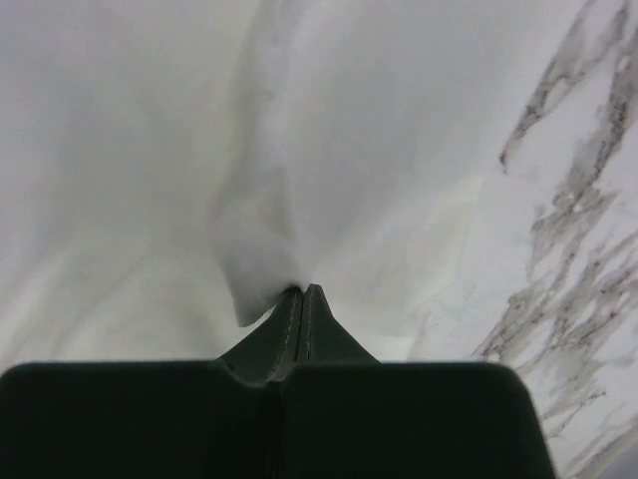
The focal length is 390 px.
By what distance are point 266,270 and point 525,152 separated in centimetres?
12.3

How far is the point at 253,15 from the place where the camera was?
0.393 feet

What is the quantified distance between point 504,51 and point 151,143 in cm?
13.1

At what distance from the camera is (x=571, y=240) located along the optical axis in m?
0.20

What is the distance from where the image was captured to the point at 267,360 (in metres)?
0.08

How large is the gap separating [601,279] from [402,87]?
17.8cm

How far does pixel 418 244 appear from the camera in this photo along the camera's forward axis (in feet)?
0.58

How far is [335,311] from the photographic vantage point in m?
0.18

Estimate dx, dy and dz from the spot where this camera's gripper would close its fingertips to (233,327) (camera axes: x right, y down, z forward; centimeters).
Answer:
(-3.2, 1.8, 2.2)

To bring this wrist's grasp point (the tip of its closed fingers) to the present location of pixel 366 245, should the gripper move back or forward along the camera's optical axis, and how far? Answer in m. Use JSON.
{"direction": "forward", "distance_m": 0.020}

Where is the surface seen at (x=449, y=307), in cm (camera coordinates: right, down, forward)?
(6.8, 3.5, 20.9)

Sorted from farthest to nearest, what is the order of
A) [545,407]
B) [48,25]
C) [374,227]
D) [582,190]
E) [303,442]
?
[545,407]
[582,190]
[374,227]
[48,25]
[303,442]

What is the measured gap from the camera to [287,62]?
0.13m

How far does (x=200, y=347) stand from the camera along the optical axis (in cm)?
17.1

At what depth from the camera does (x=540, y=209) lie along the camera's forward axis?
18.8 cm

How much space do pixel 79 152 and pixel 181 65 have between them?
4.5cm

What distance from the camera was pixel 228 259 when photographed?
15.5cm

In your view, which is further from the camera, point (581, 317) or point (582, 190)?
point (581, 317)

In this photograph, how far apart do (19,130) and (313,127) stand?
3.69 inches

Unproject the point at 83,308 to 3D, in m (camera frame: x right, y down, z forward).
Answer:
(-0.092, 0.026, 0.149)

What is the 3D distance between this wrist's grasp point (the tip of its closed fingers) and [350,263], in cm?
3.0

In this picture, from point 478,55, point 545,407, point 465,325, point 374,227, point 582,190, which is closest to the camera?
point 478,55

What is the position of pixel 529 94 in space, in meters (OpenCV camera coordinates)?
(0.083, -0.059, 0.155)

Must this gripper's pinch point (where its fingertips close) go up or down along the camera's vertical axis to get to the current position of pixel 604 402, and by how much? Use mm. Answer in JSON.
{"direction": "down", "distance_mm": 109}

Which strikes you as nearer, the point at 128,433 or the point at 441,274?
the point at 128,433

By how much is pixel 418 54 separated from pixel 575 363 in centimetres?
24.5

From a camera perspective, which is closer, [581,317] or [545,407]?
[581,317]
